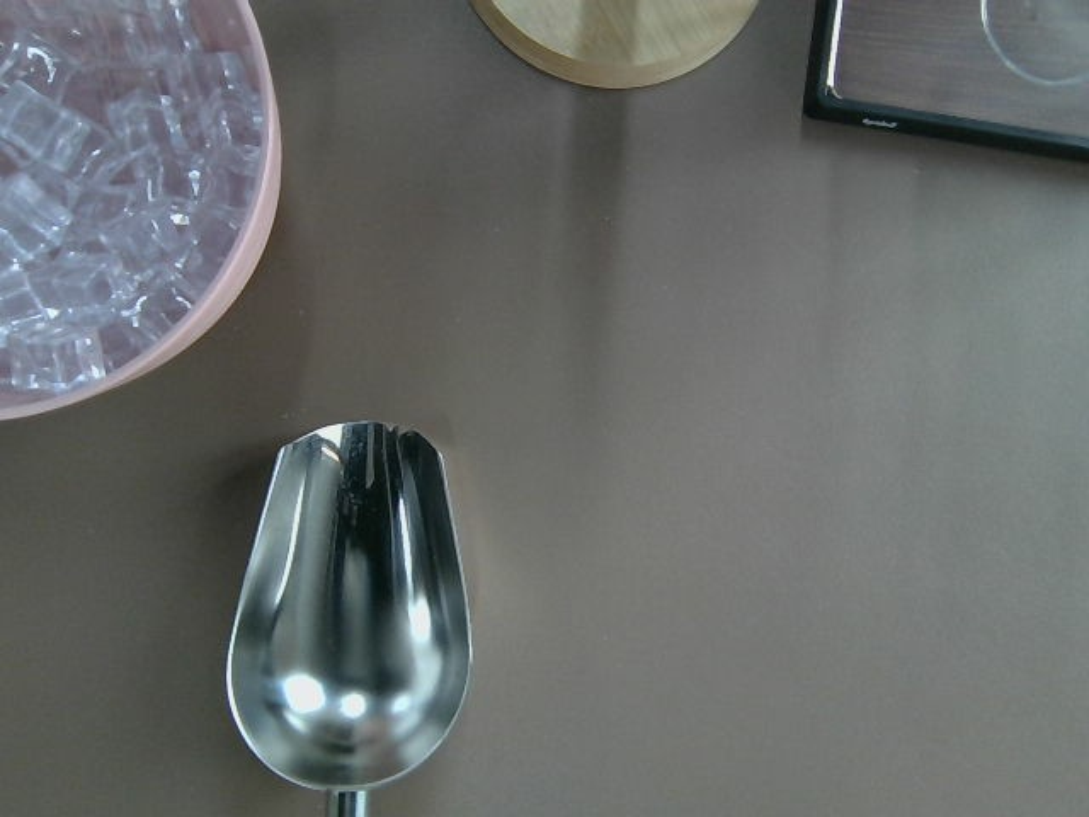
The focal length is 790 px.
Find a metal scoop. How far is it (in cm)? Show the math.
Position in the image: (349, 659)
Opposite edges: (241, 597), (469, 643)
Size in the image = sqrt((469 - 241)^2 + (643 - 597)^2) = 233 px
True size: about 9.5 cm
Distance = focal length * true size / size in the image = 790 * 9.5 / 233 = 32.2 cm
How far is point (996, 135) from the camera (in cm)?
36.2
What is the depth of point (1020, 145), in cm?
36.5
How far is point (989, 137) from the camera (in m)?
0.36
